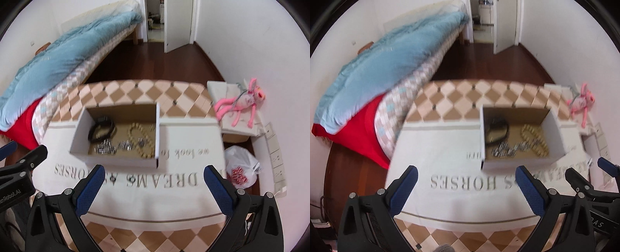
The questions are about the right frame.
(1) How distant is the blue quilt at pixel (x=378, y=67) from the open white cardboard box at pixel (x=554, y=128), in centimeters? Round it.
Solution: That's roughly 58 centimeters.
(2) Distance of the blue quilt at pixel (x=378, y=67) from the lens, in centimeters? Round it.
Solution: It's about 30 centimeters away.
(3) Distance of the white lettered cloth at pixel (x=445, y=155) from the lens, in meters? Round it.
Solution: 0.28 meters.
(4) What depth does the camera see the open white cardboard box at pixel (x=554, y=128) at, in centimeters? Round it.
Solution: The depth is 22 centimeters.
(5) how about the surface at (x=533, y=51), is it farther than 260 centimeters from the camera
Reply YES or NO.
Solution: NO
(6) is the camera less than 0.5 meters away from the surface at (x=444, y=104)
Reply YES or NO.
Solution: YES
